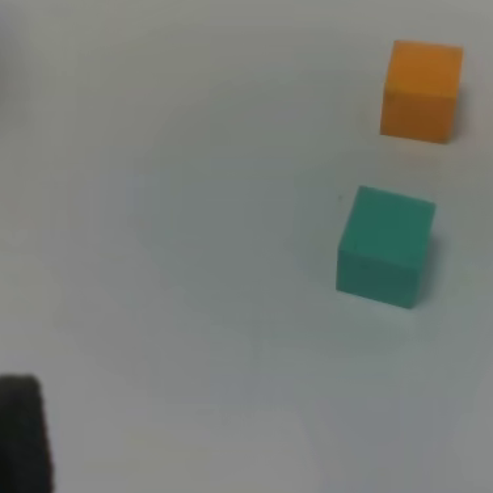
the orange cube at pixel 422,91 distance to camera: 439 millimeters
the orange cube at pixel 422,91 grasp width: 40 millimeters
